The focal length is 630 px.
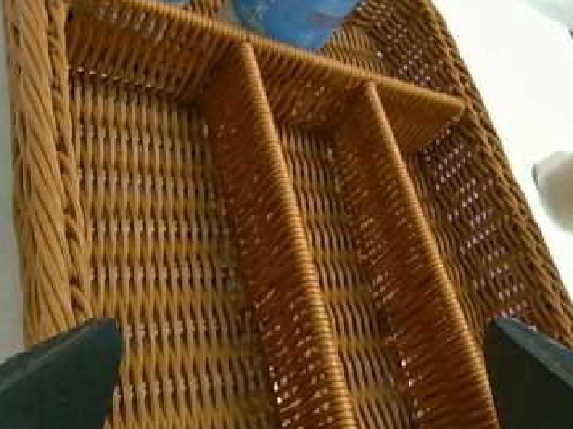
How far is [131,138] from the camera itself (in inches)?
12.42

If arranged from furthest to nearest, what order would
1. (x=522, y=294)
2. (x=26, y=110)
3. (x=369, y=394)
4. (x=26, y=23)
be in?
(x=522, y=294) > (x=369, y=394) > (x=26, y=23) > (x=26, y=110)

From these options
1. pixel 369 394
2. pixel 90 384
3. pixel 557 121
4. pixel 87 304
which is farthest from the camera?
pixel 557 121

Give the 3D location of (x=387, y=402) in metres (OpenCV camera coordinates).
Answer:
(0.052, 0.096, 0.312)

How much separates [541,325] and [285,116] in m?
0.196

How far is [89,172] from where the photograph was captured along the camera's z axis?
291 millimetres

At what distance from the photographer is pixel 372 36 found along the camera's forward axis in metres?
0.493

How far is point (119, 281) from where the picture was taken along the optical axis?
271mm

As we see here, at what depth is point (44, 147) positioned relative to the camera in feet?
0.723

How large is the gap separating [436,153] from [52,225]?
0.971 ft

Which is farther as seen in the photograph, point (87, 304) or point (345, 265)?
point (345, 265)

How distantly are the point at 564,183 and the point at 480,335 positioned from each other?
19.6 cm

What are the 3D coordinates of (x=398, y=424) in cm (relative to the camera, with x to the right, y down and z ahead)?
(5.7, 10.7, 30.8)

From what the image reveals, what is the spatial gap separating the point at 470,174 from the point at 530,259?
0.241ft

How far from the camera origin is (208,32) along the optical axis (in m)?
0.312

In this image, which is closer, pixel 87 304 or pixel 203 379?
pixel 87 304

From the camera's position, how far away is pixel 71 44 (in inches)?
11.70

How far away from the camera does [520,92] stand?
25.36 inches

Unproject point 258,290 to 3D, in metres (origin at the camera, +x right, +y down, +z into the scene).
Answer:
(-0.012, 0.035, 0.285)

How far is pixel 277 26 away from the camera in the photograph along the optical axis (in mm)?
339

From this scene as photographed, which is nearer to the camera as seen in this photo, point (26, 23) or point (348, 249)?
point (26, 23)

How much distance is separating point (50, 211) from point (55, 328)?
40mm

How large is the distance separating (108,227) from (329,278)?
12.0 cm
